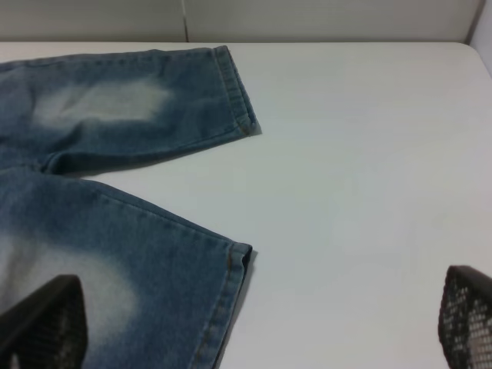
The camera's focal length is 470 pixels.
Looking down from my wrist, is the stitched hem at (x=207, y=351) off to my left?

yes

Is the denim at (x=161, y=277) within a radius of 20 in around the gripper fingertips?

yes

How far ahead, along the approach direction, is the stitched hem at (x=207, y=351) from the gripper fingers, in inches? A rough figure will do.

8 in

